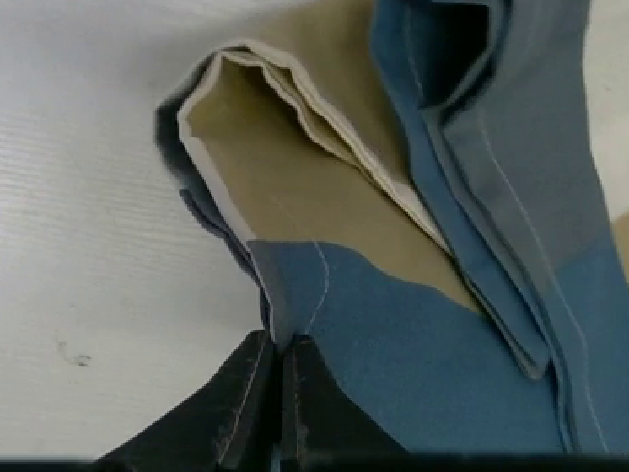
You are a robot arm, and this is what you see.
estimated depth of pixel (429, 208) (cm) = 23.6
sensor-to-pixel (422, 290) distance (cm) = 23.0
less depth (pixel (149, 396) vs pixel (112, 127)) = pixel (112, 127)
